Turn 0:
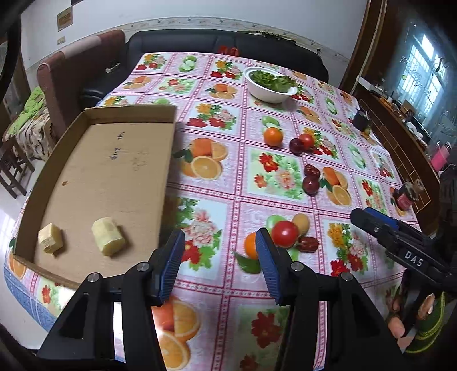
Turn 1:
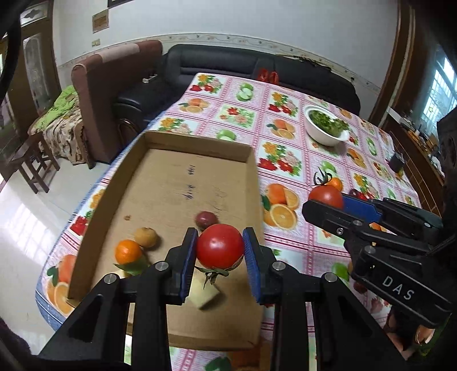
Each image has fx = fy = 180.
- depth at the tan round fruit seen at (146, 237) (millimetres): 186
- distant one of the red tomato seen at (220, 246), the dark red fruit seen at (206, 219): dark red fruit
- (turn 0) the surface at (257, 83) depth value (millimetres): 380
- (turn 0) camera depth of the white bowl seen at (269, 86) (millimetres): 368
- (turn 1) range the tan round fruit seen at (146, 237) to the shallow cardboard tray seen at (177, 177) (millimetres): 119
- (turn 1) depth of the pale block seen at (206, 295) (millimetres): 150
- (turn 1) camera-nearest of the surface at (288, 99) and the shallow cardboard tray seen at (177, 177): shallow cardboard tray seen at (177, 177)
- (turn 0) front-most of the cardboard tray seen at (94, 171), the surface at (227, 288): surface at (227, 288)
